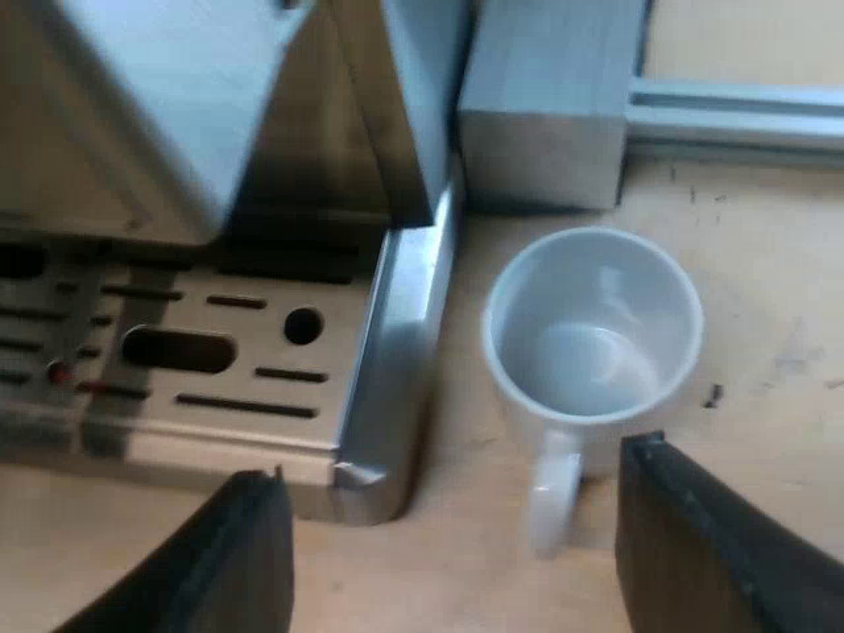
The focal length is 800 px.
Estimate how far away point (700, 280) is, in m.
0.411
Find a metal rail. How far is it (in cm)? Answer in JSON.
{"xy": [739, 116], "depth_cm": 41.1}
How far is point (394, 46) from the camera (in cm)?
29.9
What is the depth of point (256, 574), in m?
0.100
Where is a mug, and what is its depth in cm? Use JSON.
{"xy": [591, 336], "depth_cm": 39.5}
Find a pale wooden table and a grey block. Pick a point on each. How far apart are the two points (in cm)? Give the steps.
Pale wooden table: pixel (778, 330), depth ~ 39.5 cm
Grey block: pixel (547, 99), depth ~ 37.2 cm
Offset in the image plane ~ 15.7 cm
Depth offset = 39.5 - 37.2 = 2.3 cm
Straight-line distance = sqrt(offset in the image plane**2 + depth offset**2) = sqrt(15.7**2 + 2.3**2) = 15.9 cm
